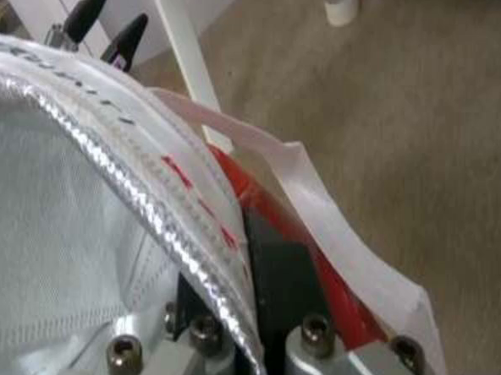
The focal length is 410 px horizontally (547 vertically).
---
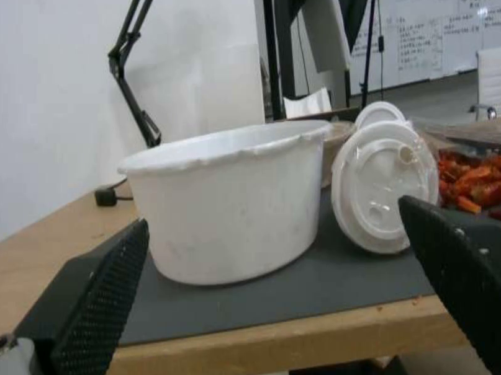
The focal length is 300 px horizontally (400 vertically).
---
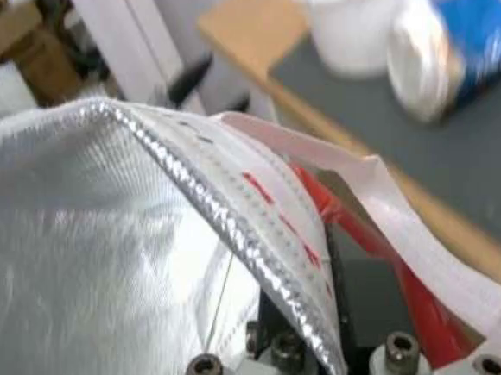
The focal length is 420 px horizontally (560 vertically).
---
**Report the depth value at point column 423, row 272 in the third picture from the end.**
0.699 metres.

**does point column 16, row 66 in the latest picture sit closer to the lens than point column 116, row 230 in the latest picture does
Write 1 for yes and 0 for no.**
0

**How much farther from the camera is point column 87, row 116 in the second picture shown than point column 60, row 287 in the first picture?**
0.637 metres.

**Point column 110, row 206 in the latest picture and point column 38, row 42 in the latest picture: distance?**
3.441 metres.

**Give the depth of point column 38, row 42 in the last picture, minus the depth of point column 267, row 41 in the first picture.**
2.003 metres.

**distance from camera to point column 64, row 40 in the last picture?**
3.375 metres.

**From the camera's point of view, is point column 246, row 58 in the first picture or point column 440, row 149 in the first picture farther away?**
Point column 246, row 58 in the first picture.

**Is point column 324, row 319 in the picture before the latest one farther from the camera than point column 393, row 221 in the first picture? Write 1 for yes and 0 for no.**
0

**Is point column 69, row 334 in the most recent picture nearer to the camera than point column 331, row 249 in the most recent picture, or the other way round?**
Point column 331, row 249 in the most recent picture.

